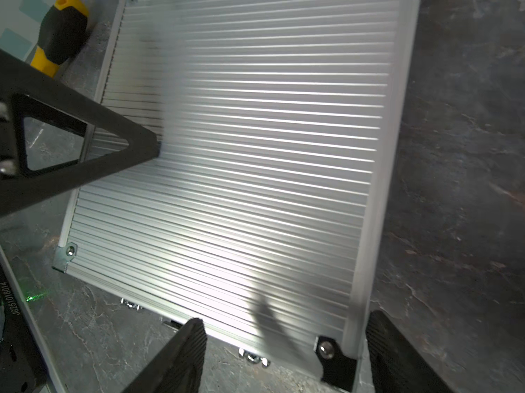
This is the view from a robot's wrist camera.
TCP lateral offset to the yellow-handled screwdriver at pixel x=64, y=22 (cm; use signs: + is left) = 24.0
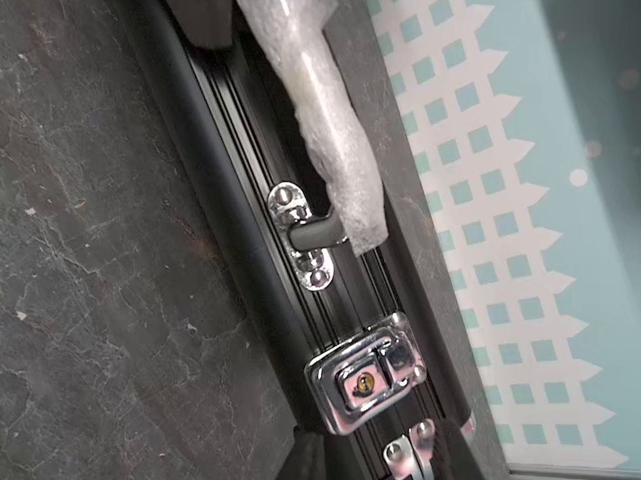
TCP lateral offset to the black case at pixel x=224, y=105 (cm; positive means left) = 5.1
